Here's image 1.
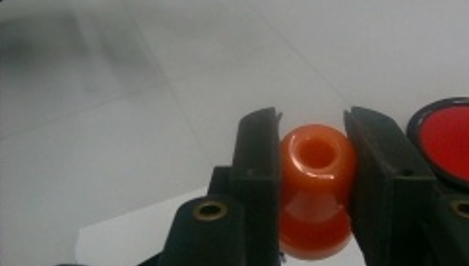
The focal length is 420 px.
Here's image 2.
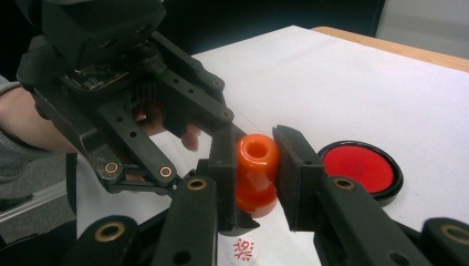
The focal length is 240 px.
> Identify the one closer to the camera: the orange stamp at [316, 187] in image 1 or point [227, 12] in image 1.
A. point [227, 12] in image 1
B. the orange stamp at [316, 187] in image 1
B
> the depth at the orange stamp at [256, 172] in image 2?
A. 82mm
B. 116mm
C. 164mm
A
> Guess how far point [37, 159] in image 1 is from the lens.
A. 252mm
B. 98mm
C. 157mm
A
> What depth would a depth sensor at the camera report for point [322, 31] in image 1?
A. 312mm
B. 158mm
A
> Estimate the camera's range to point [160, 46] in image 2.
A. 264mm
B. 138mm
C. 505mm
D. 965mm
B
